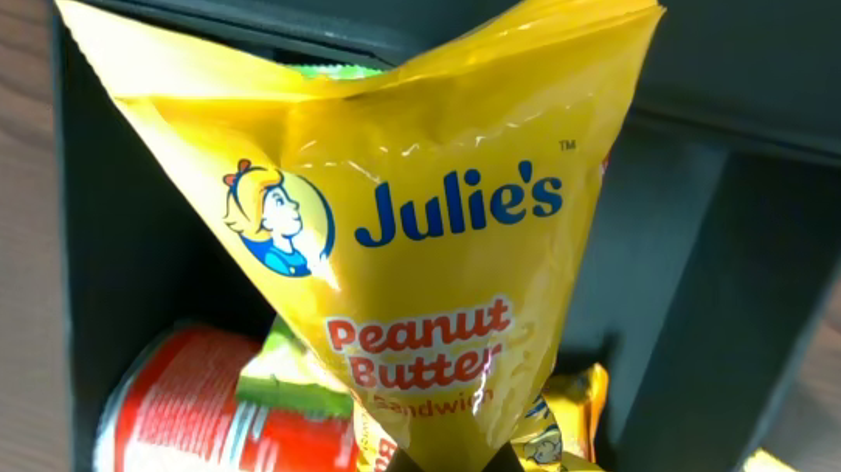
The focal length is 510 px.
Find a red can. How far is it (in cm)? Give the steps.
Position in the image: (213, 458)
Endpoints: (110, 403), (355, 458)
Size in pixels = sqrt((355 - 110)**2 + (458 - 403)**2) = 251 px
Physical size ~ 8.7 cm
Depth = focal length * physical size / size in pixels = 510 * 8.7 / 251 = 17.7 cm
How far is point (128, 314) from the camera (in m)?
0.170
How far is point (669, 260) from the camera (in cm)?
20.0
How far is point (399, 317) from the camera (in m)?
0.069
